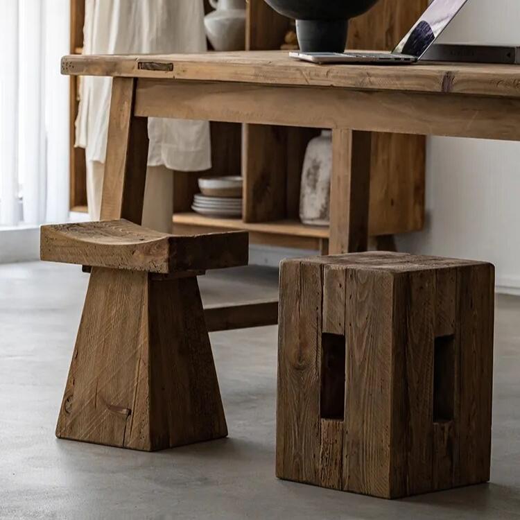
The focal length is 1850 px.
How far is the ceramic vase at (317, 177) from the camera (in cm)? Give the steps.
Opposite edges: (321, 130), (316, 225)
Physical span ≈ 33.3 cm
Span in pixels = √((321 − 316)² + (225 − 130)²) = 95 px
Depth = focal length × physical span / span in pixels = 1850 × 33.3 / 95 = 648.5 cm
